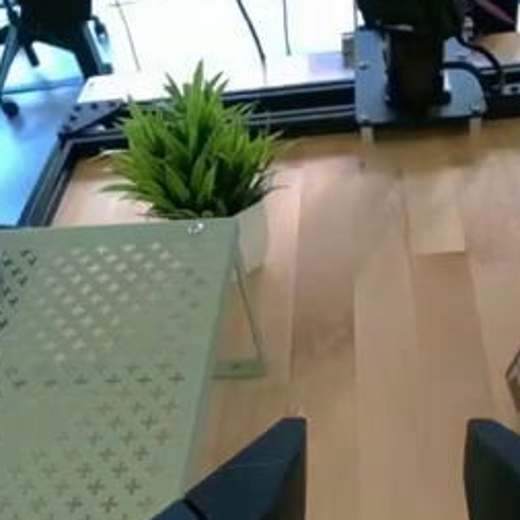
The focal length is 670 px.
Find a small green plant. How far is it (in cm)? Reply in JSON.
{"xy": [196, 161], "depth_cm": 46.3}
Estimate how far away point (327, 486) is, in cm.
42.3
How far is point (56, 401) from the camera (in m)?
0.315
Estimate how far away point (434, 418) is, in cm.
44.7
